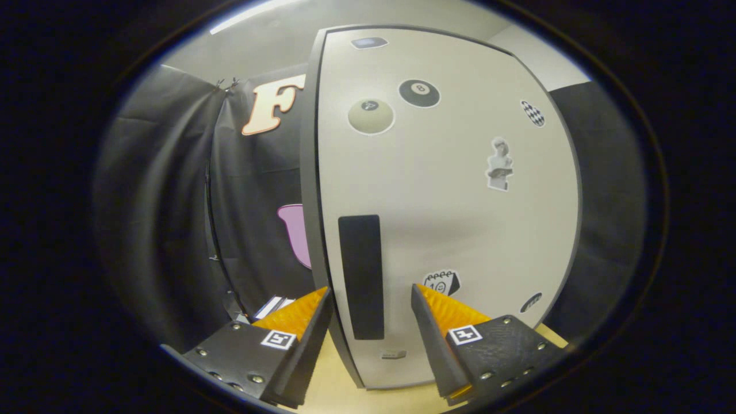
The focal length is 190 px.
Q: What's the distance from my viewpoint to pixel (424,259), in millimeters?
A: 142mm
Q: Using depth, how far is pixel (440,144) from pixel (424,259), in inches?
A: 4.2in
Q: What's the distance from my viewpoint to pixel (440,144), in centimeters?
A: 13.6cm
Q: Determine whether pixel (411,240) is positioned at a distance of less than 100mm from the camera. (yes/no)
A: No
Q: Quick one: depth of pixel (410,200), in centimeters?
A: 13.9cm
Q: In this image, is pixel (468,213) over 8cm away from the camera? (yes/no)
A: Yes
